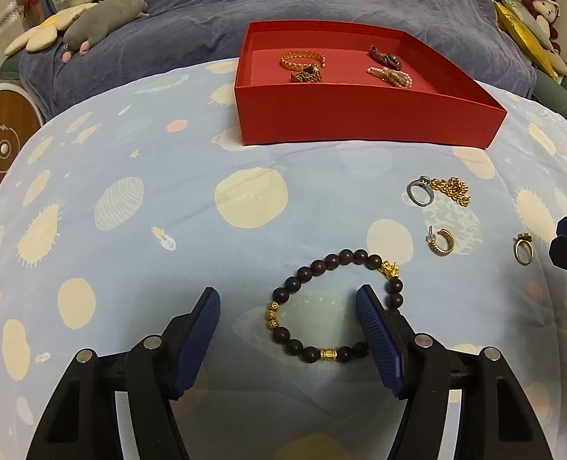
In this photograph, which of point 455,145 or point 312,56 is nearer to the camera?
point 455,145

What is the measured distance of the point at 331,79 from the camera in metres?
0.248

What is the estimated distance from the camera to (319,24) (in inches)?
10.81

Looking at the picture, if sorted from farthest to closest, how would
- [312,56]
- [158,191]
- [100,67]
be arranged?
[100,67], [312,56], [158,191]

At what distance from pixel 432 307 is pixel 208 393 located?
0.122 meters

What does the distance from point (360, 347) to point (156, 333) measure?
0.335ft

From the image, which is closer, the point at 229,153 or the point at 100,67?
the point at 229,153

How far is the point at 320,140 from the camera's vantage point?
0.185m

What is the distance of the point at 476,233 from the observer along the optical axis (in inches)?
5.49

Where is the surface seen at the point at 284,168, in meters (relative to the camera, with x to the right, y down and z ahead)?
(0.000, -0.042, 0.169)

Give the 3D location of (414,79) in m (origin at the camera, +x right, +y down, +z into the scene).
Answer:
(0.174, -0.201, 0.262)

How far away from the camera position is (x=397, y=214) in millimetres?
148

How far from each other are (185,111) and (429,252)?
0.241m

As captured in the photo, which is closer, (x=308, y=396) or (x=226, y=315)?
(x=308, y=396)

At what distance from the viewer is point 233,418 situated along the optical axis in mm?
91

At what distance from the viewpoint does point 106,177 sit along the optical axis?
175 millimetres

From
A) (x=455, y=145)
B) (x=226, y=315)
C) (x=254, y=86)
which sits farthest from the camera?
(x=455, y=145)

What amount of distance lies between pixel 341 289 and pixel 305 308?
2.1 cm

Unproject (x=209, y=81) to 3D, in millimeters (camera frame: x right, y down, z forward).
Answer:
(-88, -174, 253)

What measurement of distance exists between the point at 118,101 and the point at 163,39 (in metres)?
0.545

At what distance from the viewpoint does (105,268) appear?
13.2 centimetres

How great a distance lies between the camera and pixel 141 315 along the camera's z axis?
11.7 centimetres

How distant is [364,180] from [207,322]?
13.0cm
